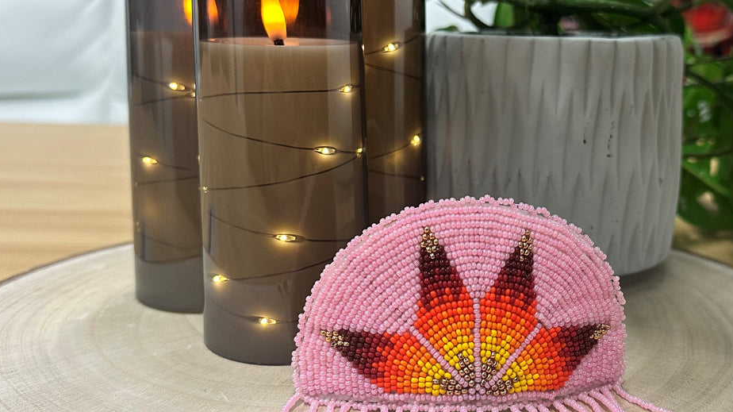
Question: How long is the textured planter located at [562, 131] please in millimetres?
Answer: 106 millimetres

